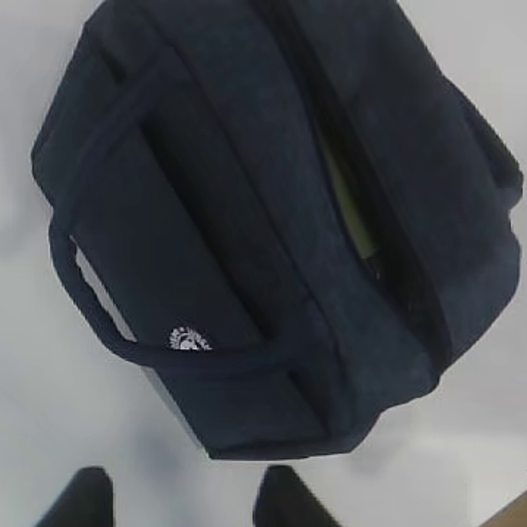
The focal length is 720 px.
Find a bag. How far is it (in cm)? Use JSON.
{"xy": [285, 198], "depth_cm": 28.9}
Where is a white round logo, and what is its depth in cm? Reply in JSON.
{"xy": [191, 336], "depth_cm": 37.3}
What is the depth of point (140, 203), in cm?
34.4
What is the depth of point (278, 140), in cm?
29.1
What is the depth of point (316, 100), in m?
0.334
